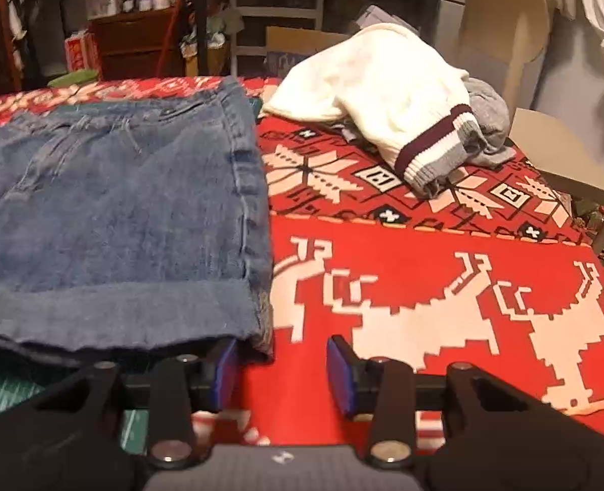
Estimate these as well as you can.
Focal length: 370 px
How far would I have to move to get from the spot at <203, 113> to the spot at <307, 159> in a straight line, in centimetres?
~11.9 cm
Estimate how far from the lens the spot at <203, 113> is. Give it in centimetres.
~34.9 cm
Say which is nearer to the lens: the spot at <355, 400> or the spot at <384, 137>.
The spot at <355, 400>
Please estimate how far the spot at <354, 2> lies from the spot at <355, 400>. Give it in centimetres.
~176.8 cm
